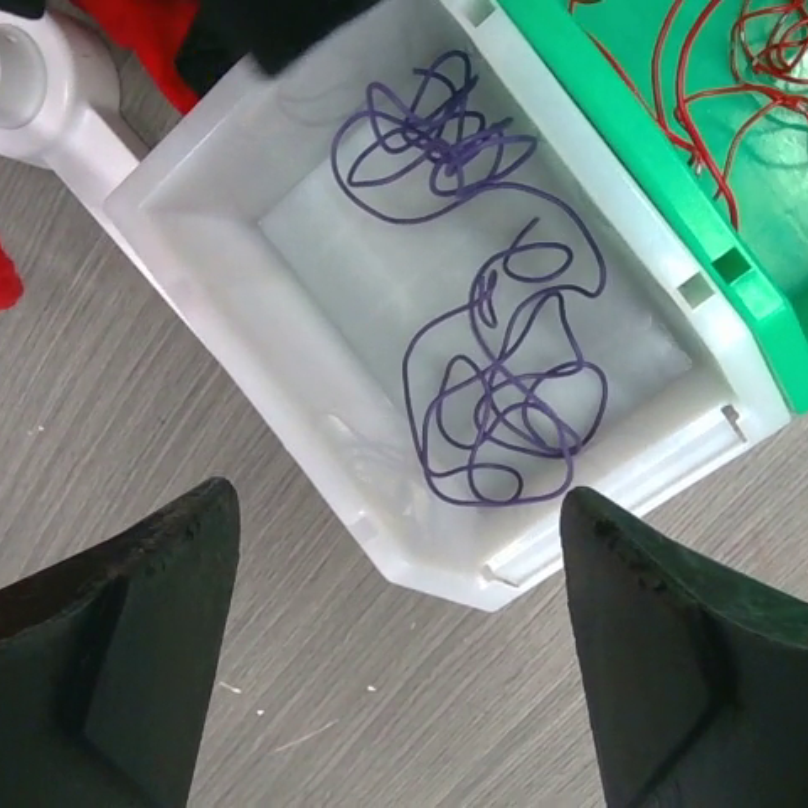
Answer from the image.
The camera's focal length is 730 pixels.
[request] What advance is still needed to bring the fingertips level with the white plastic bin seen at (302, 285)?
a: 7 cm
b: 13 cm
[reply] b: 13 cm
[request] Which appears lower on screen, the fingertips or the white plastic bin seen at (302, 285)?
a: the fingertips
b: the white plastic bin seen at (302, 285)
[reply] a: the fingertips
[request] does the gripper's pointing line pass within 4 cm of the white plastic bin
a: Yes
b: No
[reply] b: No
